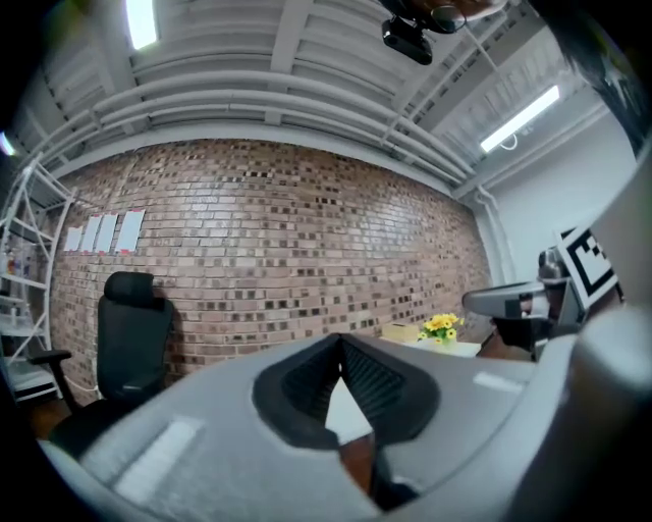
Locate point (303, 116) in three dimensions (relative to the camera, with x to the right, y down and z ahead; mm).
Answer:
(-248, -1149, 982)

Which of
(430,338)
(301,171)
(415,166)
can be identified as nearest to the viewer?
(430,338)

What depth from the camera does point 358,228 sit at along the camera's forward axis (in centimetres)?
109.4

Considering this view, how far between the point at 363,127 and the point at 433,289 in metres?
1.68

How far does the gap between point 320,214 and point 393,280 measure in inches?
28.14

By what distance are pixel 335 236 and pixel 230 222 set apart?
0.66 metres

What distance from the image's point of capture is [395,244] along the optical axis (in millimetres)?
1192

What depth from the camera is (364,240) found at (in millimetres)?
1088

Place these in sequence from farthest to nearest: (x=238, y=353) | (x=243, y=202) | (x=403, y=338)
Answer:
(x=243, y=202), (x=403, y=338), (x=238, y=353)

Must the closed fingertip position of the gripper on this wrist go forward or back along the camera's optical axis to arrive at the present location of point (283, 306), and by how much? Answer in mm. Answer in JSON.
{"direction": "forward", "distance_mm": 673}

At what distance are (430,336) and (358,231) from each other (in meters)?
0.79

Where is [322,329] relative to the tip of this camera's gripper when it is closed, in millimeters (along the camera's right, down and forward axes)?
(-70, 363, 709)

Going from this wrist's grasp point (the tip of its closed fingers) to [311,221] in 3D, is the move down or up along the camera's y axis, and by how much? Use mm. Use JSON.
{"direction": "up", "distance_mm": 282}

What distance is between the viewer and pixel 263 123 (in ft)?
3.52

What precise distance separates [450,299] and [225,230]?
196.5cm

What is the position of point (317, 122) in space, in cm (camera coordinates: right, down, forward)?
(-15.7, -131.2, 121.1)

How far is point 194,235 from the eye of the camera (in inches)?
27.27

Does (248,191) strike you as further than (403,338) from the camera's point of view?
Yes

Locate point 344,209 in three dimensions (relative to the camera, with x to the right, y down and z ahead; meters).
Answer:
(0.086, -0.350, 1.102)

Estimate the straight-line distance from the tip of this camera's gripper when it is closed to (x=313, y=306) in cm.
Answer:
77.4

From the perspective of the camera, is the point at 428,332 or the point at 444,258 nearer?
the point at 428,332

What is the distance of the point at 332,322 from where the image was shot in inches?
33.45

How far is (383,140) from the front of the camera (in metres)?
1.22

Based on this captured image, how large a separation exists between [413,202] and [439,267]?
723 mm

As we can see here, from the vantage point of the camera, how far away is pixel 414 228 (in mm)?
1338

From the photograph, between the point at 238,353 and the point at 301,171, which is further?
the point at 301,171

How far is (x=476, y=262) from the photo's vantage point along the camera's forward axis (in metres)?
1.73
